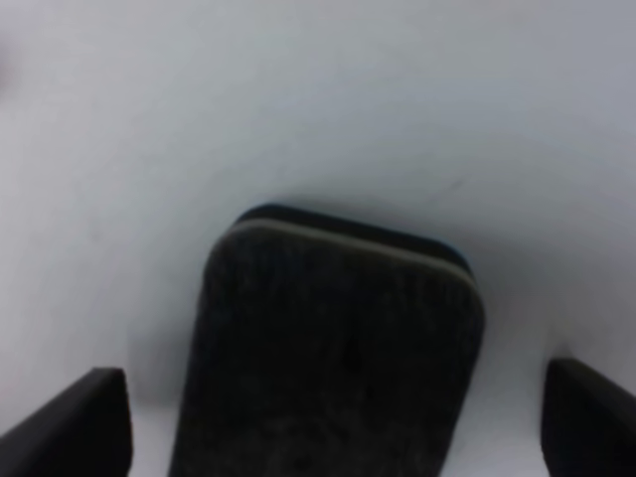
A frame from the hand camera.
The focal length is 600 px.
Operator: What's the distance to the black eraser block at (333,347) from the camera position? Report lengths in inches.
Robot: 4.4
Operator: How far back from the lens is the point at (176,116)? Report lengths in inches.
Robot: 4.7
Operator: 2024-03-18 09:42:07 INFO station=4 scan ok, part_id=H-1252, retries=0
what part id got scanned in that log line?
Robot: the part id was H-1252.
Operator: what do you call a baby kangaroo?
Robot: a joey
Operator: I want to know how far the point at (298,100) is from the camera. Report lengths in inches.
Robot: 4.6
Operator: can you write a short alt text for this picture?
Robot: a blurry close-up of a dark, rounded block-like object on a pale surface, with dark gripper tips at the lower corners.
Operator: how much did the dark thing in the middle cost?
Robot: i can't tell its price from a photo.
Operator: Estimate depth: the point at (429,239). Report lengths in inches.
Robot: 4.8
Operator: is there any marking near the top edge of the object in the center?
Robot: a thin, lighter line
